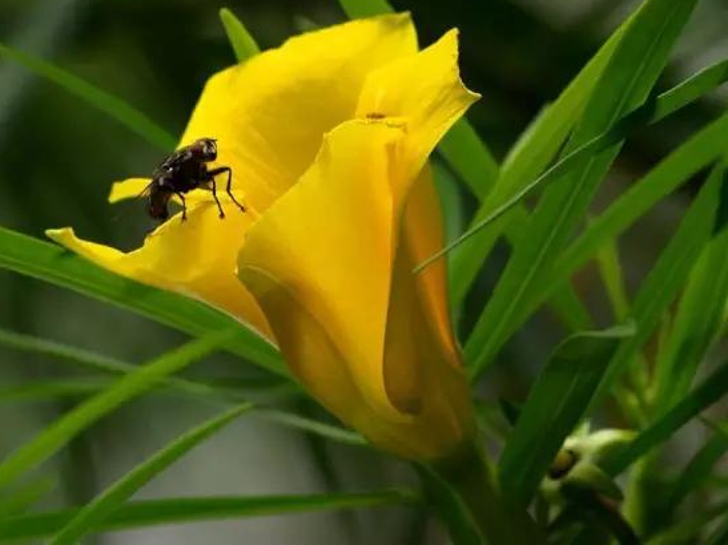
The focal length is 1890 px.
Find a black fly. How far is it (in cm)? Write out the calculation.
Location: (186, 178)
Endpoints: (147, 205), (216, 157)
Span in pixels = √((216 - 147)² + (205 - 157)²) = 84 px
True span ≈ 1.1 cm
Distance = focal length · true span / span in pixels = 1890 · 1.1 / 84 = 24.8 cm
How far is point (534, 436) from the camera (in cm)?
22.2
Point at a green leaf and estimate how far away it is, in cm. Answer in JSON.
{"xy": [375, 1], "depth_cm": 24.7}
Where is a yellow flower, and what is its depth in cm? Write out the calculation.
Location: (328, 226)
Endpoints: (292, 39), (379, 445)
Span in pixels = √((379 - 292)² + (445 - 39)²) = 415 px
True span ≈ 4.7 cm
Distance = focal length · true span / span in pixels = 1890 · 4.7 / 415 = 21.4 cm
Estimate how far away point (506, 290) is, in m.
0.23
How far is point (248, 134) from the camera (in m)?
0.22
